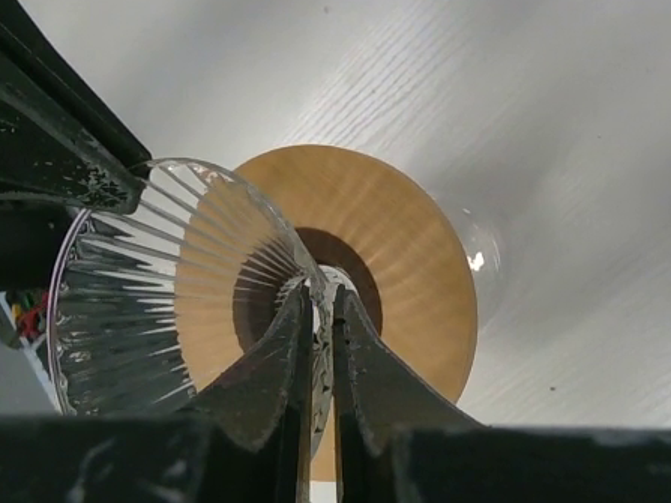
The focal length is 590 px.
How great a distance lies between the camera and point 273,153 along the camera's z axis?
8.26 inches

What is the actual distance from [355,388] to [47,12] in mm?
503

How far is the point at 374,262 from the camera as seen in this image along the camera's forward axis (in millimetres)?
196

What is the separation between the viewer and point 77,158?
14.1 centimetres

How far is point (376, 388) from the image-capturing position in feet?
0.282

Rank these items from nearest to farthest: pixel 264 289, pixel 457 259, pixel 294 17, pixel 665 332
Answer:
pixel 457 259 → pixel 264 289 → pixel 665 332 → pixel 294 17

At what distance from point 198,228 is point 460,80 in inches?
7.69

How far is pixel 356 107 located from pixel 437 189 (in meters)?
0.072

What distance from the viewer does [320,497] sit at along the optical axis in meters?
0.101

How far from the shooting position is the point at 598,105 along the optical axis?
0.955 feet

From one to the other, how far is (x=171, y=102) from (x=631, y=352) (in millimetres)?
332

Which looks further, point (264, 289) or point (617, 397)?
point (617, 397)

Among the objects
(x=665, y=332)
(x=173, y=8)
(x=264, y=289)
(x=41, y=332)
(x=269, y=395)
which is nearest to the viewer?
(x=269, y=395)

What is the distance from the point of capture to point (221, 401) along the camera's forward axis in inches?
3.14

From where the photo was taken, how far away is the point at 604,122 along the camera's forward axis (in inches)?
11.44

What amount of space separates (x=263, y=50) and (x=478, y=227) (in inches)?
7.15

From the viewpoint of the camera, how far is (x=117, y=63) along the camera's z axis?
439 millimetres

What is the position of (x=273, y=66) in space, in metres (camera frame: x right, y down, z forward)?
(-0.040, -0.120, 0.377)

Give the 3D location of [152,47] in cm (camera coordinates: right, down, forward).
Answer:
(-13.4, -14.9, 42.2)

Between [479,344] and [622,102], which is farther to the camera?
[479,344]

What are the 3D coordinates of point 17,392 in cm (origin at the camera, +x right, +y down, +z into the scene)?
(-27.4, 12.1, 51.1)

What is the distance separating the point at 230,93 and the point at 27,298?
0.824 ft

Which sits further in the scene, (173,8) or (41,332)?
(41,332)
